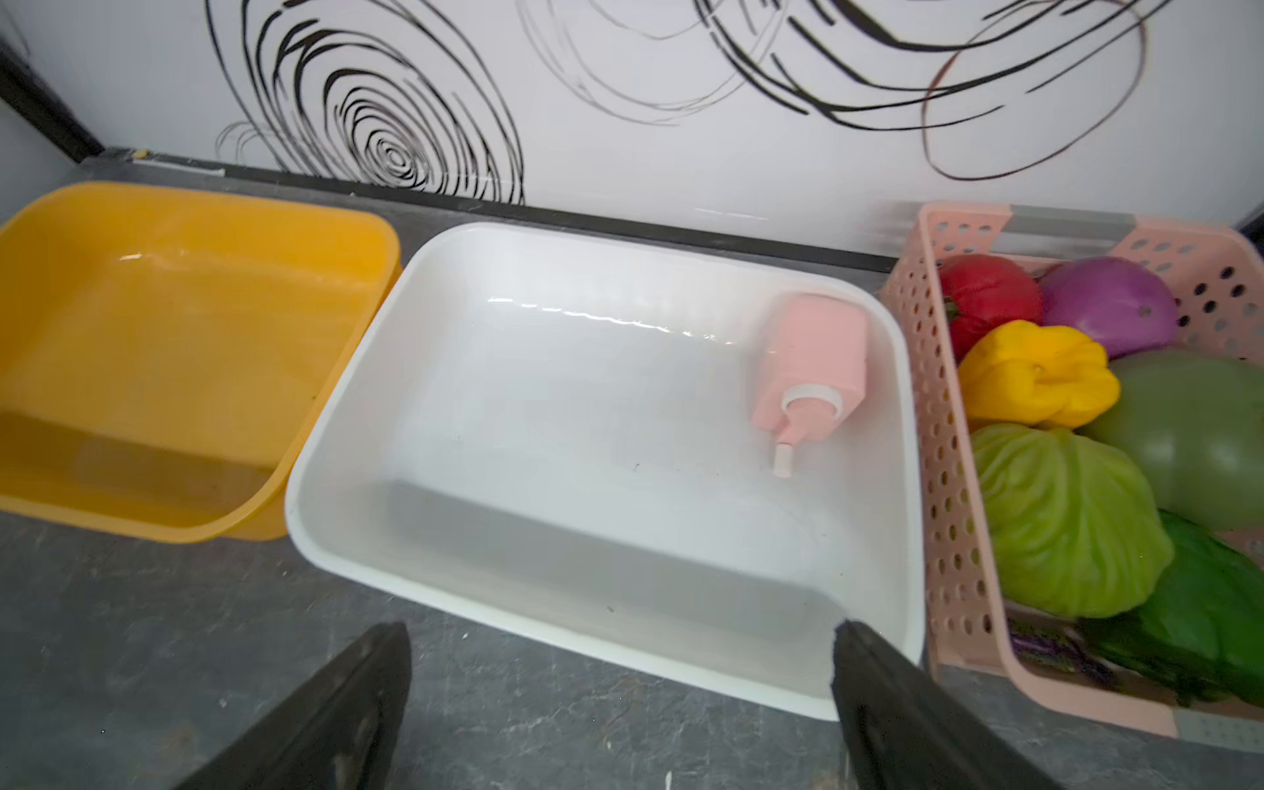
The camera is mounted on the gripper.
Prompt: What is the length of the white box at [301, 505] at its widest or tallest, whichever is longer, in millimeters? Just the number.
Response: 352

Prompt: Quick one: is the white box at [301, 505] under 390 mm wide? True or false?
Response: True.

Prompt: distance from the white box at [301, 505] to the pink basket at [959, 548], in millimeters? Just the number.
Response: 367

